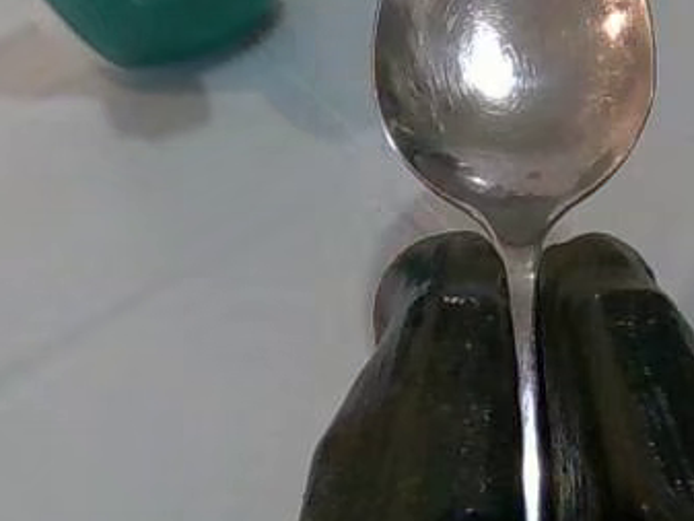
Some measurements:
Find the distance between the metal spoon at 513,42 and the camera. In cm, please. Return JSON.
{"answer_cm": 11.0}
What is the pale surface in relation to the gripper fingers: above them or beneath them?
Beneath the gripper fingers
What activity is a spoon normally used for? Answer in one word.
Eating
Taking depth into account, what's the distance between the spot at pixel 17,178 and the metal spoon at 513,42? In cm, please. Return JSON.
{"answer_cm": 15.4}
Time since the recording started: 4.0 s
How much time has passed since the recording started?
4.0 s
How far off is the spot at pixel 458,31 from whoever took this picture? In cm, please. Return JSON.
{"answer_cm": 11.1}
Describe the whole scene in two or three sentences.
A shiny metal spoon is held between two dark gripper fingers above a pale, whitish surface. Part of a green object shows at the top left, and soft shadows fall on the surface.
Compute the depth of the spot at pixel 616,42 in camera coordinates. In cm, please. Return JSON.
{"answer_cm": 11.1}
